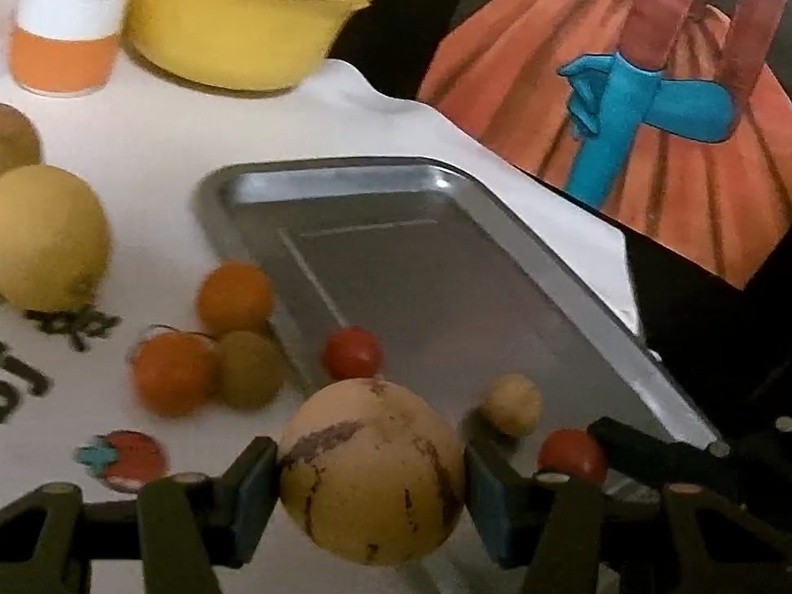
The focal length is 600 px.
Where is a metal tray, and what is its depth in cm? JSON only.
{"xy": [407, 251], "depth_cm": 35.1}
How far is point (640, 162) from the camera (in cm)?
77.4
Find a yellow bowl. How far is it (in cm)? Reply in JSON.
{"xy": [204, 30], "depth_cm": 38.1}
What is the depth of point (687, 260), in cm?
84.3
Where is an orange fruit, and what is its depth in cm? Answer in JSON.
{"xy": [236, 298], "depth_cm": 23.5}
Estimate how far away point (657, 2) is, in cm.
64.7
